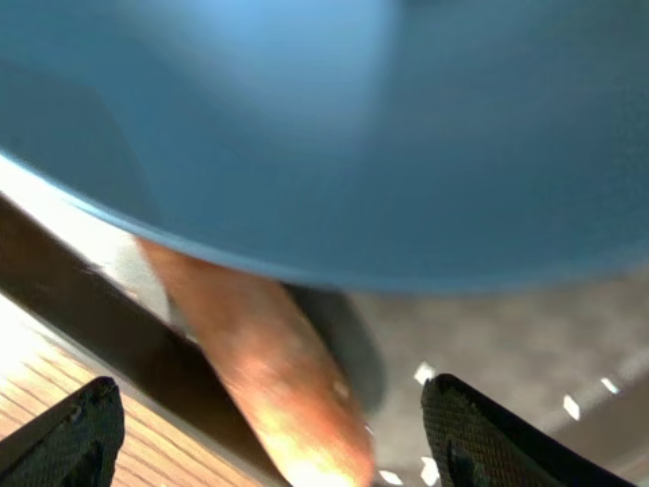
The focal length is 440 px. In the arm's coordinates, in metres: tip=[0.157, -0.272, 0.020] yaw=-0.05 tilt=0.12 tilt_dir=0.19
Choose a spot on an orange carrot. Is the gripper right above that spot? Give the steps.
Orange carrot: at (275, 365)
Going straight down, the gripper lands at: (262, 381)
Gap right in the image ≈ 0.004 m
Gap up in the image ≈ 0.004 m
Image right, in the arm's axes = (cos(yaw), sin(yaw)) = (cos(-0.05), sin(-0.05)) = (0.999, -0.050)
Image up, in the arm's axes = (-sin(yaw), cos(yaw)) = (0.050, 0.999)
Move = gap right * image right + gap up * image up = 0.004 * (0.999, -0.050) + 0.004 * (0.050, 0.999) = (0.004, 0.004) m
Goal = tip + move = (0.157, -0.272) + (0.004, 0.004) = (0.161, -0.268) m
Length of the move = sqrt(0.004^2 + 0.004^2) = 0.006 m
Lined up (within 0.02 m)? 0.006 < 0.02, so yes
